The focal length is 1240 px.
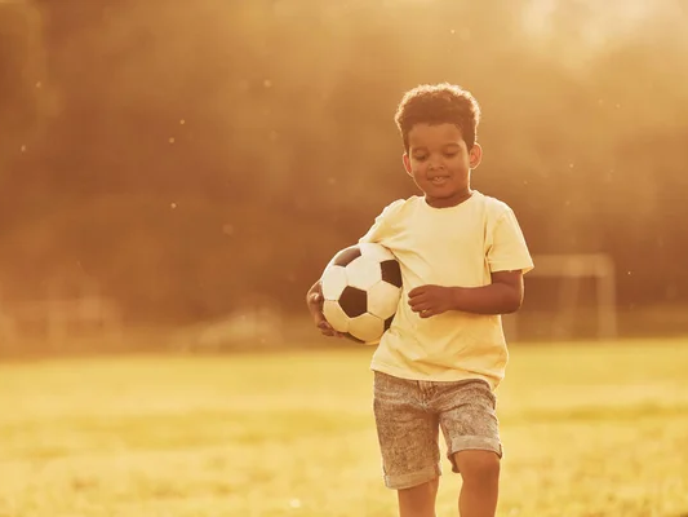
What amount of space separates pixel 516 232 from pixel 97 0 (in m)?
31.7

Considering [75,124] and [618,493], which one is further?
[75,124]

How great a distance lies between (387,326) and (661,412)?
23.1 feet

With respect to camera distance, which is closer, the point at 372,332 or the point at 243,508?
the point at 372,332

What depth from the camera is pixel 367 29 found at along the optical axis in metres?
35.3

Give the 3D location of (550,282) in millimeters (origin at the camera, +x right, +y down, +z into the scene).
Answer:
(5664, 655, 34014)

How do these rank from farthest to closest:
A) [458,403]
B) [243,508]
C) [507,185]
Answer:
1. [507,185]
2. [243,508]
3. [458,403]

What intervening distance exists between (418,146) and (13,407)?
9793 mm

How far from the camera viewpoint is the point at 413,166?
3713 mm

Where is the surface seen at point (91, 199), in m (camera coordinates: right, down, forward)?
(-7.12, -1.65, 35.00)

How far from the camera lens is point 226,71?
34.1 meters

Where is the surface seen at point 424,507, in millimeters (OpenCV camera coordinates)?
(245, 762, 3805)

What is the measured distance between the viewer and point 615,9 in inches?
1431

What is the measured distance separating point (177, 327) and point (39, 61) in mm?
8063

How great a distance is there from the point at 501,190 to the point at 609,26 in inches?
270

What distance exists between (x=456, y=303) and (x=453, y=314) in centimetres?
13

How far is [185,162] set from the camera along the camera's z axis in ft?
112

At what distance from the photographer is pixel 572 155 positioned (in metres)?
35.5

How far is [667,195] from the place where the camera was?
35.9 m

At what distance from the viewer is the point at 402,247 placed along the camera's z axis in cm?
382

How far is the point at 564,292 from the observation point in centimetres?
3354

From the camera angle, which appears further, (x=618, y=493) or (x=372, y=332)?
(x=618, y=493)

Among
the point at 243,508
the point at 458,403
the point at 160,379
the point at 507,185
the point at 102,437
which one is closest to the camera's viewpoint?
the point at 458,403
